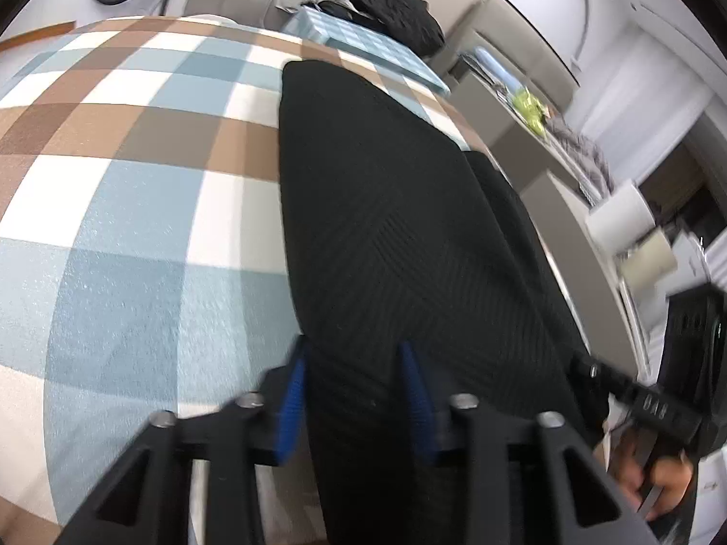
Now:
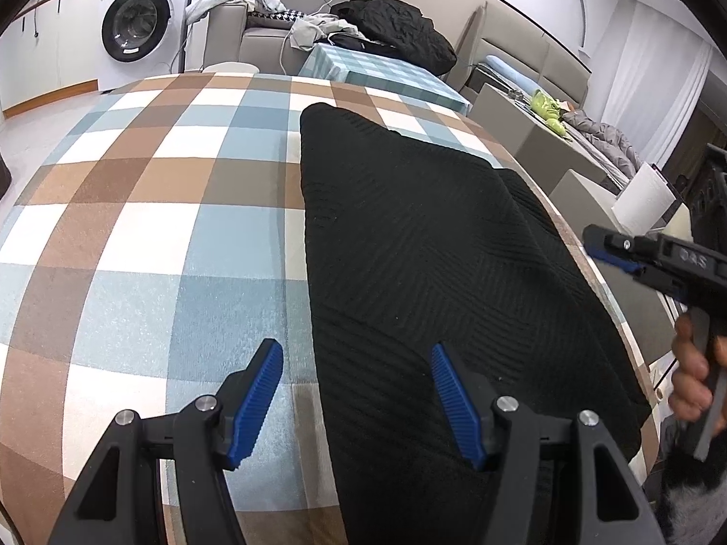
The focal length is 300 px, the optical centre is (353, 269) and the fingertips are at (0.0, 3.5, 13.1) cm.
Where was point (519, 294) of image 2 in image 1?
[484, 296]
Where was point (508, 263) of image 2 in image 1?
[474, 258]
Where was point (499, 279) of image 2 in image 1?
[464, 275]
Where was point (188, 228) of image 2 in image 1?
[91, 188]
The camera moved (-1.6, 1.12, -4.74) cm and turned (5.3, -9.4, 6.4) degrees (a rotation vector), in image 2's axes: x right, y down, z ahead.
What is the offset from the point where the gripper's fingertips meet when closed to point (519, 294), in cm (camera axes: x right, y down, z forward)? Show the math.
Same point in image 1: (484, 296)
Lens distortion: too large to triangulate
Estimated depth ≈ 21.1 cm
Right of the camera ≈ 13.2 cm
Down from the camera ≈ 2.0 cm
From the fingertips = (right, down, depth) - fingertips = (13.2, 2.0, 21.1) - (0.0, 3.5, 13.1) = (13.2, -1.5, 8.0) cm
Between the fingers? no
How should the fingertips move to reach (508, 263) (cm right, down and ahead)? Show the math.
Same point in image 1: (474, 258)
Lens distortion: too large to triangulate
Estimated depth ≈ 23.0 cm
Right of the camera ≈ 13.2 cm
Down from the camera ≈ -0.6 cm
From the fingertips = (right, down, depth) - fingertips = (13.2, -0.6, 23.0) - (0.0, 3.5, 13.1) = (13.2, -4.1, 9.9) cm
Between the fingers? no
